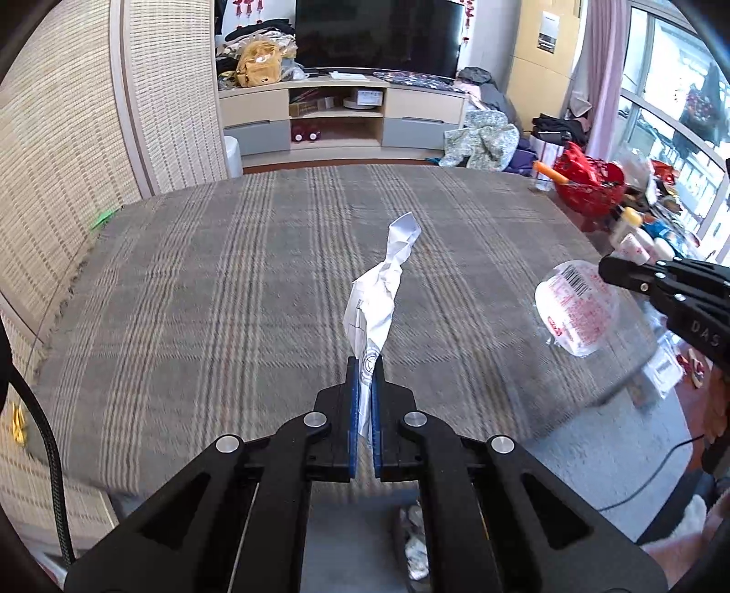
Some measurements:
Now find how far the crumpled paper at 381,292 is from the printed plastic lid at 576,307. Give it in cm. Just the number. 13.6
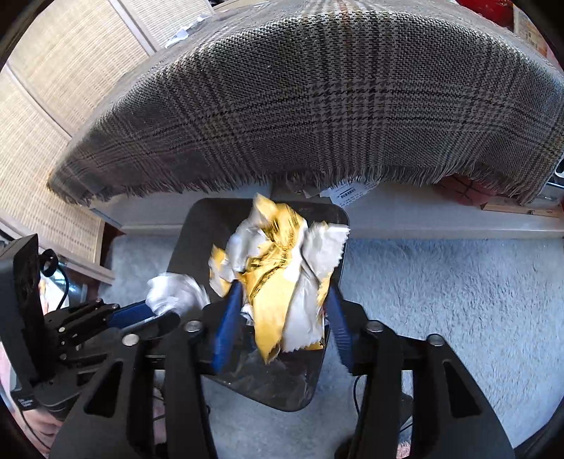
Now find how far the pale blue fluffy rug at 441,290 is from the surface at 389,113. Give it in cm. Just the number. 34.8
